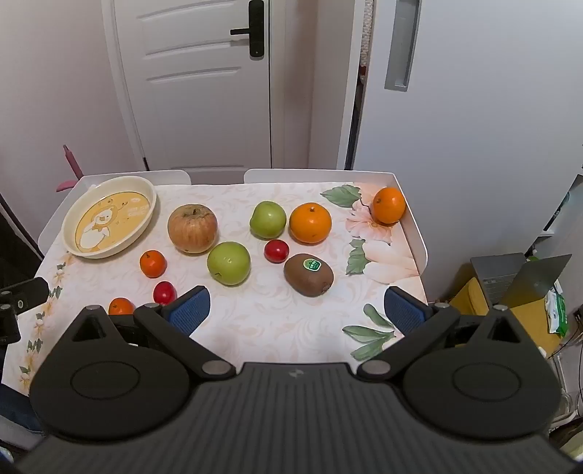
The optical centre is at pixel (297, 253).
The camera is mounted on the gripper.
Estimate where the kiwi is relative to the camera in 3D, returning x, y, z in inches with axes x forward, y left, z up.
[12.6, -0.7, -2.2]
